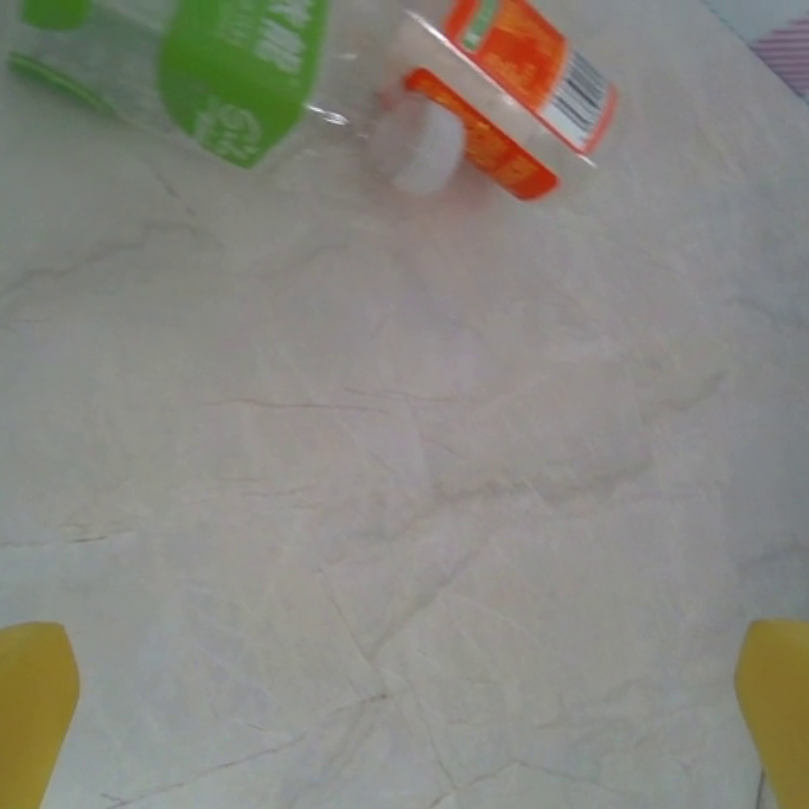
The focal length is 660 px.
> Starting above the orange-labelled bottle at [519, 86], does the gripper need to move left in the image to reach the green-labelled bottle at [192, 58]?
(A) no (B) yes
(B) yes
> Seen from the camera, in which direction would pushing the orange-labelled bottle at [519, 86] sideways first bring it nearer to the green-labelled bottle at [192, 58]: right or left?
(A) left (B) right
(A) left
